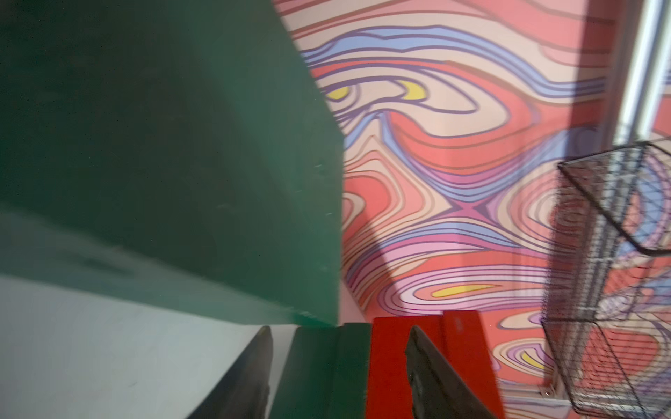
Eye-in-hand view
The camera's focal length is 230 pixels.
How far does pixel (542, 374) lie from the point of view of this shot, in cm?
That's 67.8 cm.

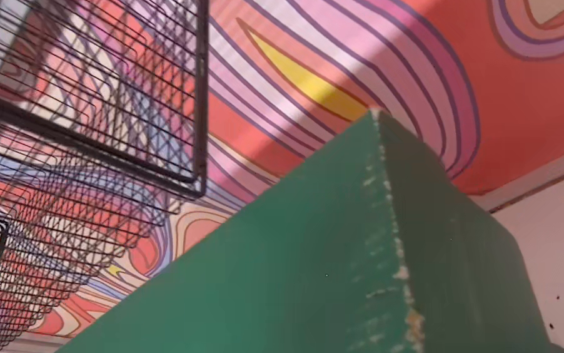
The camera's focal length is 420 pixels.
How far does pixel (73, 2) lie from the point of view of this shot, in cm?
That's 33.0 cm.

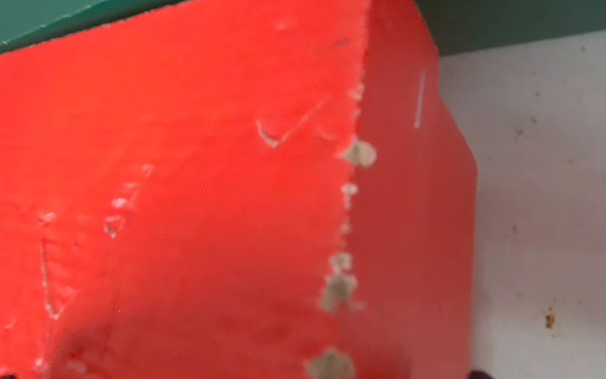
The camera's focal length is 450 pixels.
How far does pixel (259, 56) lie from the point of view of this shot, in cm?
That's 8.8 cm.

